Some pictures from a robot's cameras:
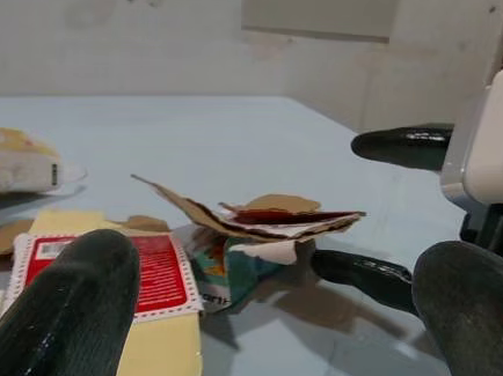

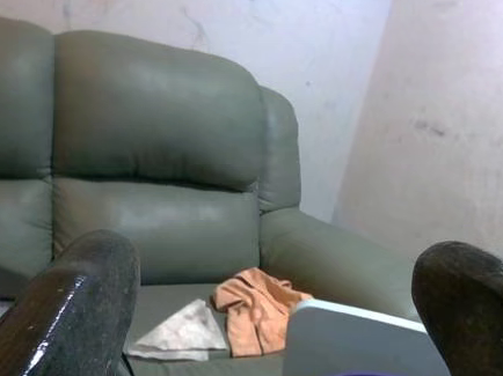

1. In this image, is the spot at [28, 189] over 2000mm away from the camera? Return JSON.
{"value": false}
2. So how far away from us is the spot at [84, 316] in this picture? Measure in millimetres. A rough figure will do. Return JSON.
{"value_mm": 70}
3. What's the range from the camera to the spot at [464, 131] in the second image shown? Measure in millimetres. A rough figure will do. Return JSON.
{"value_mm": 1375}
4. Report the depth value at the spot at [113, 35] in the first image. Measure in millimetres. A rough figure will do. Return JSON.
{"value_mm": 844}
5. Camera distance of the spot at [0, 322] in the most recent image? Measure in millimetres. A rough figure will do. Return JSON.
{"value_mm": 65}
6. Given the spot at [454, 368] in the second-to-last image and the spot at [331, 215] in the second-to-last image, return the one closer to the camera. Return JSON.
{"value": "spot at [454, 368] in the second-to-last image"}
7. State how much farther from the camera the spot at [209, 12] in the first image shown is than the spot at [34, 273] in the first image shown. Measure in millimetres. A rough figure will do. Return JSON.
{"value_mm": 623}
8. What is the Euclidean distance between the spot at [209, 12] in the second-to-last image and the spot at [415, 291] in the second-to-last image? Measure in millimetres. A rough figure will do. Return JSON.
{"value_mm": 826}
